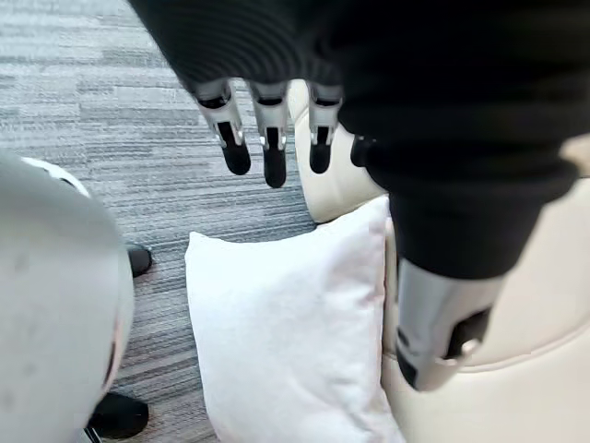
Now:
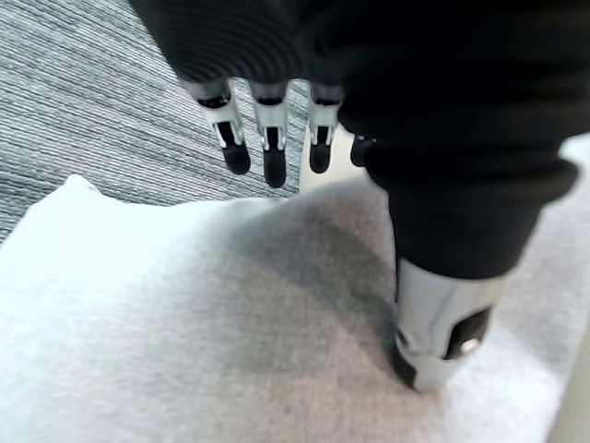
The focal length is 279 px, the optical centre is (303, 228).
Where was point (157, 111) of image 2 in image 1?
[209, 176]
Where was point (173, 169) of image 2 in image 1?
[230, 206]
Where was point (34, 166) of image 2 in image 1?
[172, 234]
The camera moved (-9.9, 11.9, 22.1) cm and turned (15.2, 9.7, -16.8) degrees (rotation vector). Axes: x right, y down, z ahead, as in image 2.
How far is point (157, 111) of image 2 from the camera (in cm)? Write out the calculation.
In image 1: (209, 176)
Lens distortion: small
Without the rotation = (209, 176) rotated by (-15.2, -9.7, 16.8) degrees = (166, 216)
Disparity in y = 216 - 111 = 105 px
Pixels from centre = 216 - 228 = -12 px
Depth = (focal length * move down - pixels from centre * move ahead) / disparity = (279 * 11.9 - (-12) * 22.1) / 105 = (3320.1 - (-265.2)) / 105 = 3585.3 / 105 = 34.1 cm
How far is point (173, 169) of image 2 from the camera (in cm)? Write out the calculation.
In image 1: (230, 206)
Lens distortion: small
Without the rotation = (230, 206) rotated by (-15.2, -9.7, 16.8) degrees = (176, 252)
Disparity in y = 252 - 169 = 83 px
Pixels from centre = 252 - 228 = 24 px
Depth = (focal length * move down - pixels from centre * move ahead) / disparity = (279 * 11.9 - 24 * 22.1) / 83 = (3320.1 - 530.4) / 83 = 2789.7 / 83 = 33.6 cm
